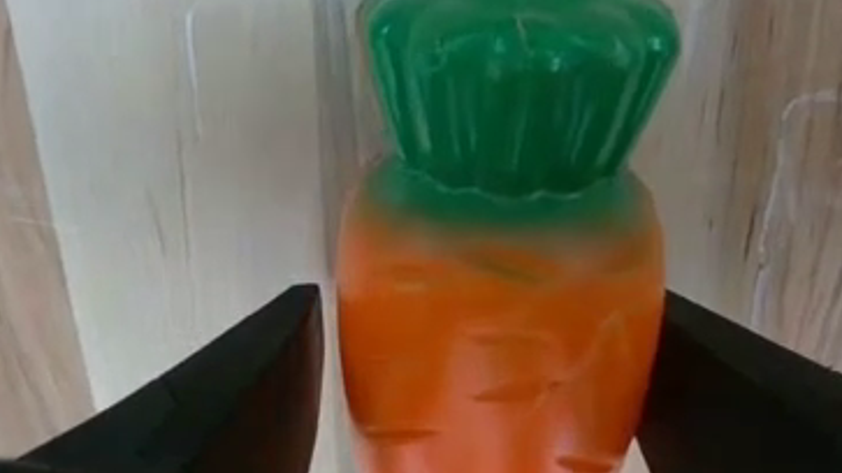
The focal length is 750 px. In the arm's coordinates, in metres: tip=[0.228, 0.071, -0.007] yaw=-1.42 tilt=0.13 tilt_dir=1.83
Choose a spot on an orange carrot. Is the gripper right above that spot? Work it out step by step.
Orange carrot: pixel (492, 337)
Going straight down, the gripper lands at: (464, 314)
Offset right in the picture ≈ 0.004 m
Offset up in the picture ≈ 0.013 m, ignoring height (the point only appears below the landing spot because of the viewpoint)
Picture right, in the arm's axes = (cos(yaw), sin(yaw)) = (cos(-1.42), sin(-1.42)) = (0.150, -0.989)
Picture up, in the arm's axes = (-sin(yaw), cos(yaw)) = (0.989, 0.150)
Move = offset right × picture right + offset up × picture up = 0.004 × (0.150, -0.989) + 0.013 × (0.989, 0.150) = (0.013, -0.002) m
Goal = tip + move = (0.228, 0.071) + (0.013, -0.002) = (0.241, 0.069) m
Distance to move = √(0.013² + (-0.002)²) = 0.013 m
Lined up (within 0.02 m)? 0.013 < 0.02, so yes
